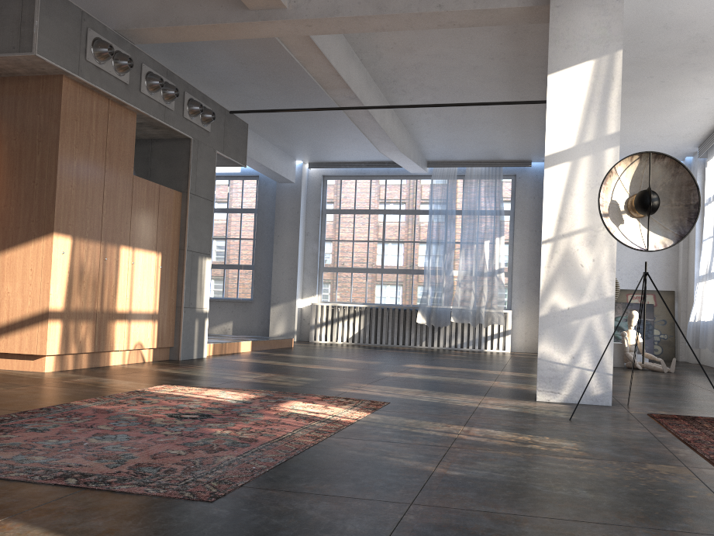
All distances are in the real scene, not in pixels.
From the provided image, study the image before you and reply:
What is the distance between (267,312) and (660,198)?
455 inches

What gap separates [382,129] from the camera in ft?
34.6

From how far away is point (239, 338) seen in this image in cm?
1147

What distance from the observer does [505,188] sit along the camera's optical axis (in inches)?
571

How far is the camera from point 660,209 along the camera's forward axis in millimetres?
5066

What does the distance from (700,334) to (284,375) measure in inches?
302

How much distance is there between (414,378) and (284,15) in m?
3.77

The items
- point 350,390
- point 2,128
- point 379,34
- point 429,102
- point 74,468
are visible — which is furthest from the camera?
point 429,102

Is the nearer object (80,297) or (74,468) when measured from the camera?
(74,468)

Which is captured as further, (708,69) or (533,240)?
(533,240)

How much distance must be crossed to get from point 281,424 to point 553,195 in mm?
3078

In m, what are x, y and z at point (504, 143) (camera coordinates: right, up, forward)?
(2.76, 2.34, 12.87)

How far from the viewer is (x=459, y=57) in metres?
8.79

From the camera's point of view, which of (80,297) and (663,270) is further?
(663,270)

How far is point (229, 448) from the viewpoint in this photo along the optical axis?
3.13 metres

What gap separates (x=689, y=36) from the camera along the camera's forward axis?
7.78m

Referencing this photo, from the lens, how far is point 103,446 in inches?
121

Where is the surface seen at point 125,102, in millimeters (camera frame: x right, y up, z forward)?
(-2371, 1700, 7201)

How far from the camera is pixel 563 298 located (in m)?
5.53

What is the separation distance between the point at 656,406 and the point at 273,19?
484cm

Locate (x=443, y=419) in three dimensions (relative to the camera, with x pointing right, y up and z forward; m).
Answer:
(0.55, -0.96, 4.32)

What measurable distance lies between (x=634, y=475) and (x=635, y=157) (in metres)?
2.80

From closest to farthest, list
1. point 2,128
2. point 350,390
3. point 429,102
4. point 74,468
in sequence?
point 74,468, point 350,390, point 2,128, point 429,102
